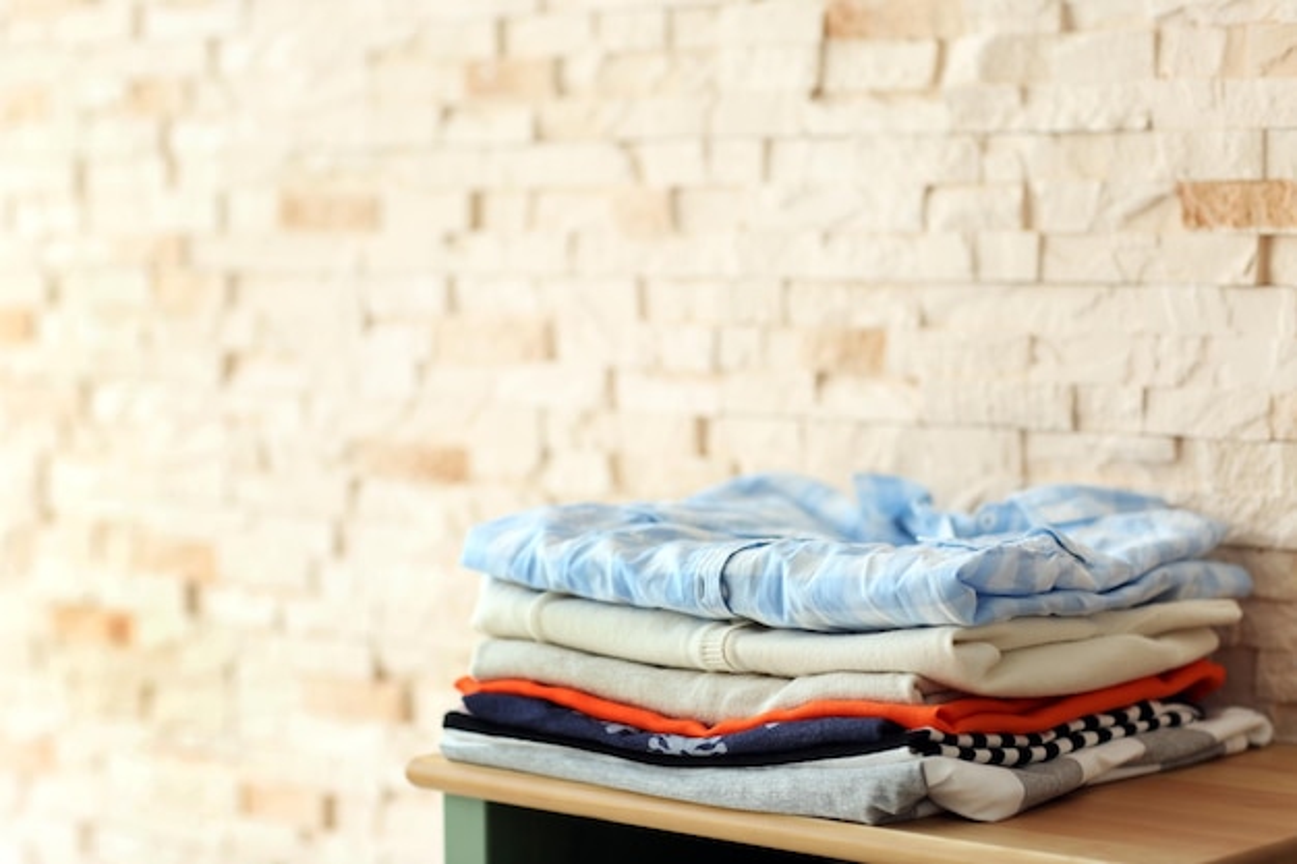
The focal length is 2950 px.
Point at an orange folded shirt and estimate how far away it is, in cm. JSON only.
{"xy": [904, 715], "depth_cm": 123.8}
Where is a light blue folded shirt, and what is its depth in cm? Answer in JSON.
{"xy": [860, 556], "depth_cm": 128.5}
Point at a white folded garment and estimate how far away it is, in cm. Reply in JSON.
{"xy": [883, 649], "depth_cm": 125.6}
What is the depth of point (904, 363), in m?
1.539
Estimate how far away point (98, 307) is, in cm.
188.4
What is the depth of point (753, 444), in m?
1.599
